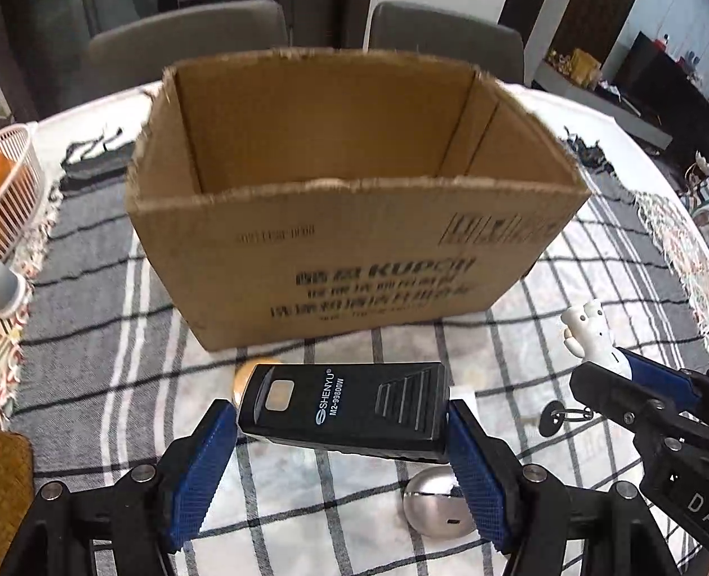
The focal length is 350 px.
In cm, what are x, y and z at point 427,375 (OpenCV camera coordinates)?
(2.4, 2.8, 10.8)

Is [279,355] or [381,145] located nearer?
[279,355]

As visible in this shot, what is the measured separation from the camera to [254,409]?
0.364ft

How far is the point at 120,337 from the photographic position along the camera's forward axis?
0.23 metres

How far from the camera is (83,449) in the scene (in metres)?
0.18

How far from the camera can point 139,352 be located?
0.22 m

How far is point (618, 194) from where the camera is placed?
44.4 centimetres

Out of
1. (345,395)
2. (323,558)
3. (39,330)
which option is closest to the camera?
(345,395)

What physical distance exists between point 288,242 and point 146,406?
173 mm

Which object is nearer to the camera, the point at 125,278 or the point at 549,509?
the point at 549,509

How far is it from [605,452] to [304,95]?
0.39m

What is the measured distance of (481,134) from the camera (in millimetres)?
246

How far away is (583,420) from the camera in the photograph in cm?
23.5

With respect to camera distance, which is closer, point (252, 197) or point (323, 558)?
point (252, 197)

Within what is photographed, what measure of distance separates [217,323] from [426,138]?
0.23 metres

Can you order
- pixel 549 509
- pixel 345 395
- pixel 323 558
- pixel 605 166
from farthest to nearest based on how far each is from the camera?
pixel 605 166 > pixel 323 558 > pixel 345 395 > pixel 549 509

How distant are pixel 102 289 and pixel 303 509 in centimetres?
24.2

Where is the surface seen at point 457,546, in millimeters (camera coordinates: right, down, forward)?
(76, 179, 186)

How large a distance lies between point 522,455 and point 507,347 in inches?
3.61

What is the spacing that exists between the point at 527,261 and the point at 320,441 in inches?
6.87

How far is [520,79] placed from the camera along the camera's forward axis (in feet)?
2.05

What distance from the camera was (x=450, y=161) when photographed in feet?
0.97

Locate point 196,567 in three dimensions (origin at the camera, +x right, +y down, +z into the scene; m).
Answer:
(-0.104, 0.183, 0.155)
